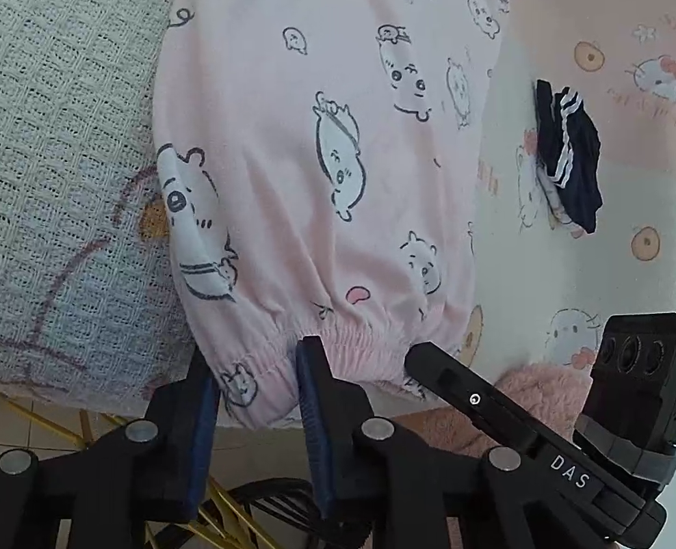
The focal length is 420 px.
(1) I wonder if the spot at <564, 111> is further away from the camera than the spot at <338, 202>.
Solution: Yes.
(2) Looking at this photo, what's the depth of the spot at <554, 73>? Report lengths in millimetres. Tell me briefly.
Solution: Its depth is about 484 mm.
(3) Q: distance between the spot at <338, 202> and the spot at <554, 73>? Report lengths in millimetres. Tell me briefly.
Solution: They're about 526 mm apart.
(4) Do you think the spot at <16, 500> or the spot at <91, 84> is closer to the camera? Tell me briefly.
Solution: Should be the spot at <16, 500>.
(5) how far is the spot at <91, 84> from the spot at <16, 500> in real life
Report lengths in millimetres. Tell me briefly.
Solution: approx 97 mm
(6) What's the camera depth reading for the spot at <540, 7>? Report lengths in millimetres. Tell me briefly.
Solution: Approximately 441 mm.
(7) how far away is the spot at <107, 265> from the camera in this shot
Report lengths in millimetres. Tell me briefly.
Solution: Roughly 96 mm from the viewpoint.
(8) Estimate, in the real 3D scene, the distance from the spot at <540, 7> to the spot at <107, 265>. Report lengths in millimetres. Tell me briefly.
Solution: I get 601 mm.
